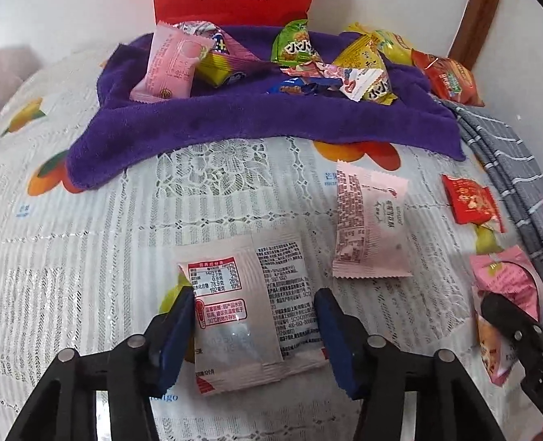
Of pixel (297, 89) and pixel (158, 360), the one farther from the camera is pixel (297, 89).
As the crow flies, pixel (158, 360) to pixel (317, 140) is 177 millimeters.
Of the two, pixel (317, 140) and pixel (321, 218), the farther is pixel (317, 140).
Depth comparison of pixel (348, 286) and pixel (464, 255): the farther is pixel (464, 255).
